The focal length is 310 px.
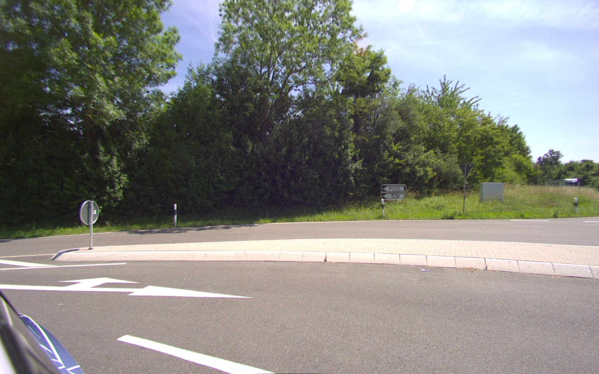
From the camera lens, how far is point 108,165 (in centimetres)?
1639

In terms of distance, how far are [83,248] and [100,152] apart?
24.1 ft

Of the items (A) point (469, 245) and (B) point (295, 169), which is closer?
(A) point (469, 245)

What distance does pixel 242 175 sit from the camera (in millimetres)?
18204

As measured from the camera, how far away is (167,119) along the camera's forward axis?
17266mm

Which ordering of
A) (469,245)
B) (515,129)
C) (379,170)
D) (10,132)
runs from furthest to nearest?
1. (515,129)
2. (379,170)
3. (10,132)
4. (469,245)

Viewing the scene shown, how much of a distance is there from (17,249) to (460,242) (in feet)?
40.3

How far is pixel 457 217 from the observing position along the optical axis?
1570 centimetres

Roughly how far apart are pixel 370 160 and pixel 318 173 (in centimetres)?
436

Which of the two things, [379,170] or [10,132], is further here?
[379,170]

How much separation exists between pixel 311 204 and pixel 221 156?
6.17 meters

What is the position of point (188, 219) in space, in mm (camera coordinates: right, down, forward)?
(-5794, 1773, 16954)

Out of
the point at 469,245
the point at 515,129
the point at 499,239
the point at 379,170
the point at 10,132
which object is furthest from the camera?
the point at 515,129

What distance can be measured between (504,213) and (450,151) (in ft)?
28.1

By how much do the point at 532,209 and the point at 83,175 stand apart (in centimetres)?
2471

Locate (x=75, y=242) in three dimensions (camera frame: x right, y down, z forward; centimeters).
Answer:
(-728, 183, 1035)

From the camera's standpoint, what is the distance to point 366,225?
13611 mm

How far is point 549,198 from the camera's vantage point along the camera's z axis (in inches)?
795

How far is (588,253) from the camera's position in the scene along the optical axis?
20.1 ft

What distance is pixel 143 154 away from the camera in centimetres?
1674

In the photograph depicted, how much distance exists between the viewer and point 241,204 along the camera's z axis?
60.9 feet

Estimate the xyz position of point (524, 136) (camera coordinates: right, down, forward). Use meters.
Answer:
(46.79, -9.69, 63.43)
